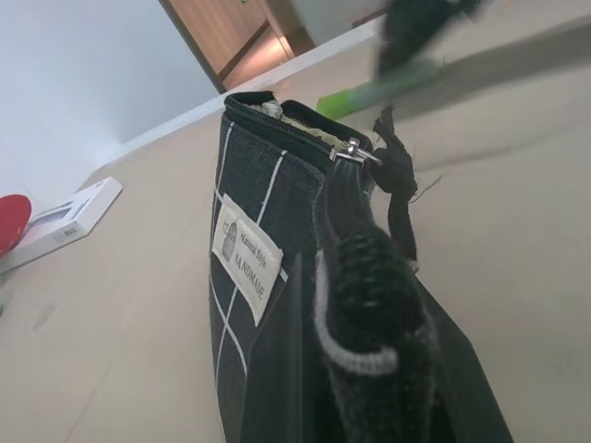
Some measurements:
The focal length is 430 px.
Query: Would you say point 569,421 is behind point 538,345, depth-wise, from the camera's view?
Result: No
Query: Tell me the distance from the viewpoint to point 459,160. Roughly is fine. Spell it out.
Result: Twenty-five centimetres
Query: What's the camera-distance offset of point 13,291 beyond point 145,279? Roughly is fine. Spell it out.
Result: Sixteen centimetres
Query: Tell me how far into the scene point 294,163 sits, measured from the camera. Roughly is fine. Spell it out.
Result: Twelve centimetres
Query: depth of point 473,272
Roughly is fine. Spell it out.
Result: Nineteen centimetres
